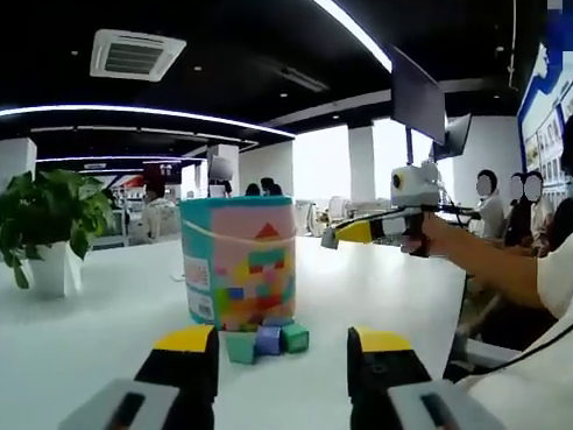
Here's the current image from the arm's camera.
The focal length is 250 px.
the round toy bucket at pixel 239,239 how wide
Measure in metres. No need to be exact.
About 0.17m.
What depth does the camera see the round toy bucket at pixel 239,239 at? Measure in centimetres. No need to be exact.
33cm from the camera.
